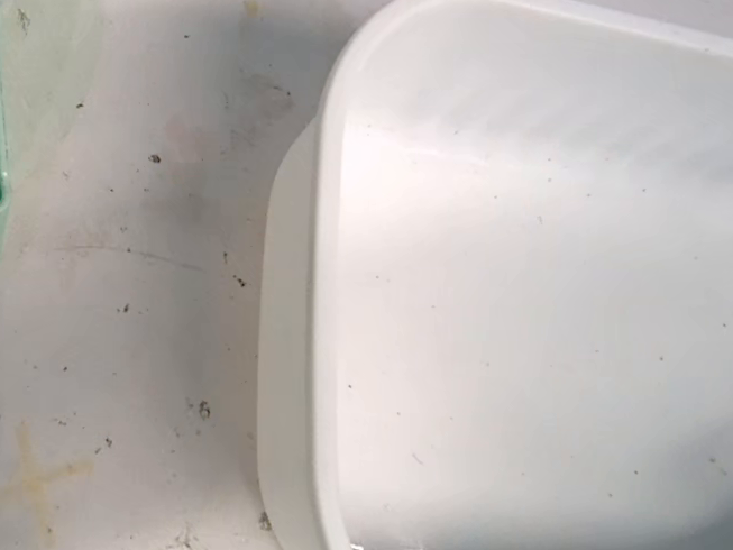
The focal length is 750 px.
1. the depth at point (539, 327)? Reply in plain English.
The distance between the lens and point (539, 327) is 29.7 centimeters.
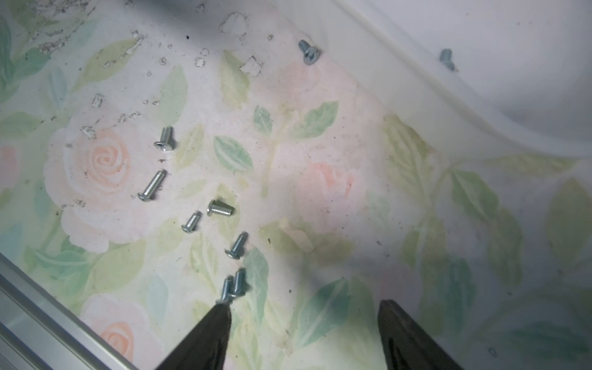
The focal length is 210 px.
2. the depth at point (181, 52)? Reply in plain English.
The distance between the lens and point (181, 52) is 16.6 centimeters.
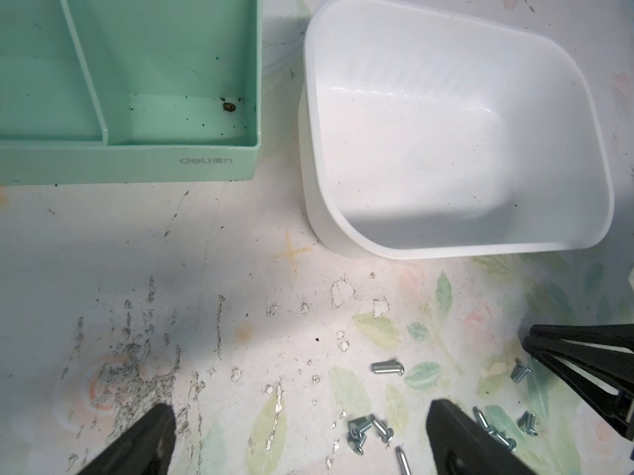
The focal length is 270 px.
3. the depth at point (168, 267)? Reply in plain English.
The distance between the lens and point (168, 267) is 17.5 centimeters.
